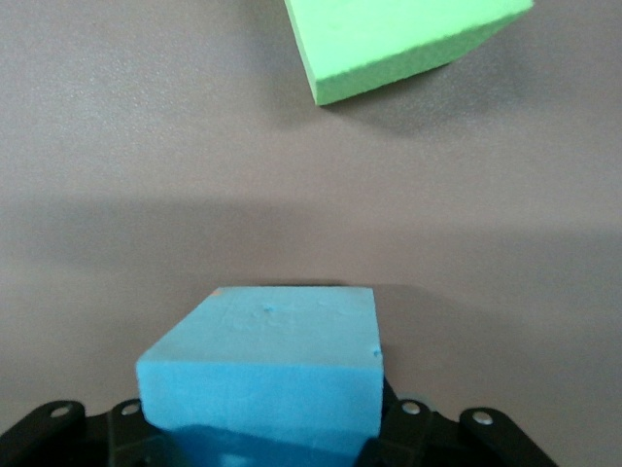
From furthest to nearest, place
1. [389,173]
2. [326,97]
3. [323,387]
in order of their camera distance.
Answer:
[389,173] > [326,97] > [323,387]

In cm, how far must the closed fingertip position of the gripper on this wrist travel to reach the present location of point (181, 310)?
6.0

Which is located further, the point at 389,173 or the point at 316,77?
the point at 389,173

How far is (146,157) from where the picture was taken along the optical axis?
0.16 meters

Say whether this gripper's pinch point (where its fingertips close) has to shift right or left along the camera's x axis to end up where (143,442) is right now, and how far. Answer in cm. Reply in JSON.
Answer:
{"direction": "left", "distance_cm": 3.1}

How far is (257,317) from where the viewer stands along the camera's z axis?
0.391 ft

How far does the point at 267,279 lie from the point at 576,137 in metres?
0.14

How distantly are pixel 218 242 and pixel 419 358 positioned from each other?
10.7 cm

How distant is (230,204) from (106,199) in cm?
5.7

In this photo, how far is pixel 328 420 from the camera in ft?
0.30

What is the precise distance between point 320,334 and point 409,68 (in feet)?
0.31

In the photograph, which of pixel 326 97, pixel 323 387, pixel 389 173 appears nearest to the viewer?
pixel 323 387

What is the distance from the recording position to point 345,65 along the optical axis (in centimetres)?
9.9

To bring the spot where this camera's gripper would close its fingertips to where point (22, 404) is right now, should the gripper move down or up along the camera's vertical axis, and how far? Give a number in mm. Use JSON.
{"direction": "down", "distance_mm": 21}

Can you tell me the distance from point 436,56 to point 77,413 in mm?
153

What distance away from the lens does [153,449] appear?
86 millimetres

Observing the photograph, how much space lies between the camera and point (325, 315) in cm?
12.0

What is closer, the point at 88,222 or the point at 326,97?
the point at 326,97

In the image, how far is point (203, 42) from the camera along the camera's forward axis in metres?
0.15

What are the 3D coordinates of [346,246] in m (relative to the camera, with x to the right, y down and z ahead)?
(0.014, 0.004, 0.167)

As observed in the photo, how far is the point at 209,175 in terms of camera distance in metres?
0.16

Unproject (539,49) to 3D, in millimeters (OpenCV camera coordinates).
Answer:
(91, -76, 150)

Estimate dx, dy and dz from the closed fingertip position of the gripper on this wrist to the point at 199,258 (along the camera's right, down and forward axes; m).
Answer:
(-0.042, -0.053, 0.007)

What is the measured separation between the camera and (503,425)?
105mm

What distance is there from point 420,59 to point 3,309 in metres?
0.21

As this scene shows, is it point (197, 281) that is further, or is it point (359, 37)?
point (197, 281)

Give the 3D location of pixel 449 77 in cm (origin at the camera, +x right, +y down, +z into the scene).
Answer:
(5.6, -6.6, 15.4)
